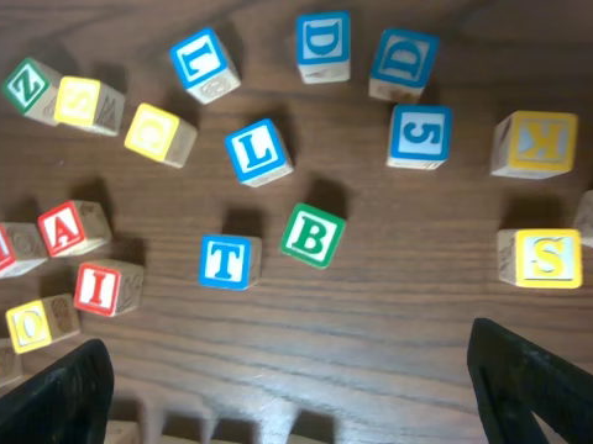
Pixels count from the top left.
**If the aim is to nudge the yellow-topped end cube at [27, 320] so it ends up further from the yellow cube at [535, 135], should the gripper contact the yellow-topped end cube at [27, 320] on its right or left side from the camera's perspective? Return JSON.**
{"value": "right"}

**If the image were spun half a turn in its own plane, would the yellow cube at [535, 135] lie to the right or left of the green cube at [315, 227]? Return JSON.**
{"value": "left"}

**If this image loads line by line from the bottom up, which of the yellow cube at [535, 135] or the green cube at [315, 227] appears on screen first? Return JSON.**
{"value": "the green cube"}

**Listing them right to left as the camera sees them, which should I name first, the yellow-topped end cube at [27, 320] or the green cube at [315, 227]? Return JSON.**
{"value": "the green cube"}

